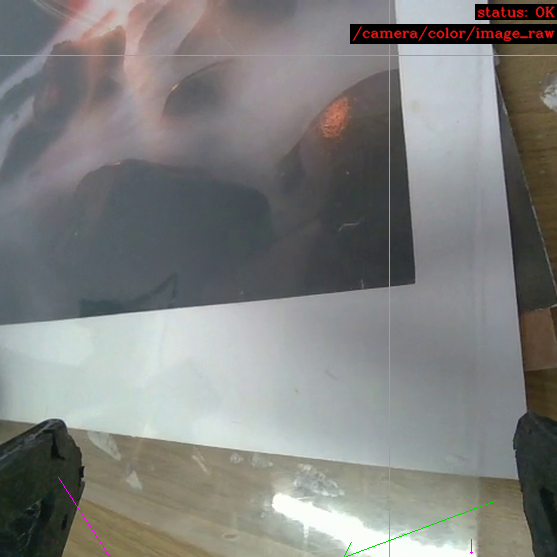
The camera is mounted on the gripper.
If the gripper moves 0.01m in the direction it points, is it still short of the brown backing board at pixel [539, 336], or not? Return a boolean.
True
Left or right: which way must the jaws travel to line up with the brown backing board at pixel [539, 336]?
Right.
